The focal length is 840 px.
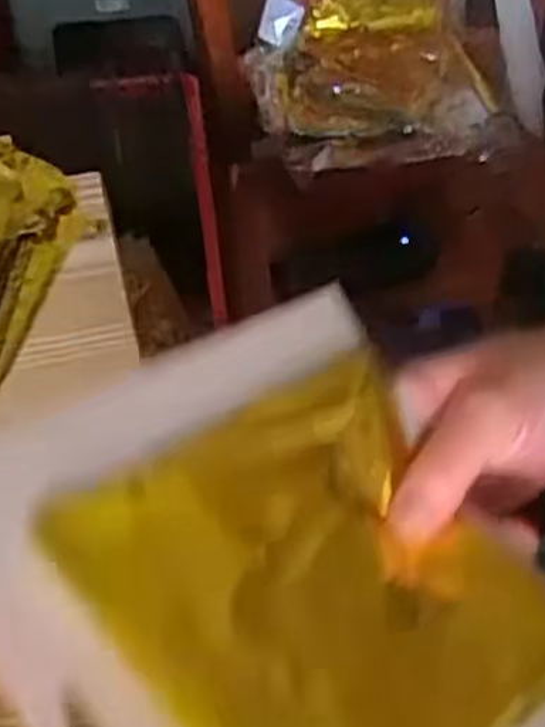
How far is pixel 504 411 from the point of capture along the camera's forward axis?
0.29 m

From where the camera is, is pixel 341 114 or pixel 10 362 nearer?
pixel 10 362

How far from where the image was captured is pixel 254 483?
0.905 ft

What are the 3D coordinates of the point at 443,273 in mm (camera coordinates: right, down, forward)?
(193, -97, 957)

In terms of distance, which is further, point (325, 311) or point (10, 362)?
point (10, 362)

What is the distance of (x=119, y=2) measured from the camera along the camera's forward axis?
1.94 meters

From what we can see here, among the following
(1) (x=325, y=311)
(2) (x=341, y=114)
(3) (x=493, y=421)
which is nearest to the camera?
(3) (x=493, y=421)

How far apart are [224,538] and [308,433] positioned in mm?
57

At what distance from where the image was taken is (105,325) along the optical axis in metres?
0.44

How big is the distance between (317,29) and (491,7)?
0.730ft

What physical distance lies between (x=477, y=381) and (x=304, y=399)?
2.45 inches

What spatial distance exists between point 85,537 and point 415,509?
0.11 metres

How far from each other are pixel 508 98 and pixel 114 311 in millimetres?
858

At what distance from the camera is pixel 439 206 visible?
93.5cm

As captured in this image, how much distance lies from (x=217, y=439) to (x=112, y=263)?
0.20 m

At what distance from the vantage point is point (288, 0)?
3.346ft

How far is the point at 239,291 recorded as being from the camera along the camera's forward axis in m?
0.91

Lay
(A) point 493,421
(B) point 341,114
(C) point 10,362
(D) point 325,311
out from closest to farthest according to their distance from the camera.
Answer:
(A) point 493,421 → (D) point 325,311 → (C) point 10,362 → (B) point 341,114

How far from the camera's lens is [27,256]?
1.547ft

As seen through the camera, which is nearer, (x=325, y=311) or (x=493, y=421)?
(x=493, y=421)

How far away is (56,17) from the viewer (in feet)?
6.29

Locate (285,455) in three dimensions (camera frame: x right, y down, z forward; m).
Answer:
(0.005, 0.032, 0.287)

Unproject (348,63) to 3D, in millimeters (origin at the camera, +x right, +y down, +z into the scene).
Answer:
(89, -316, 990)
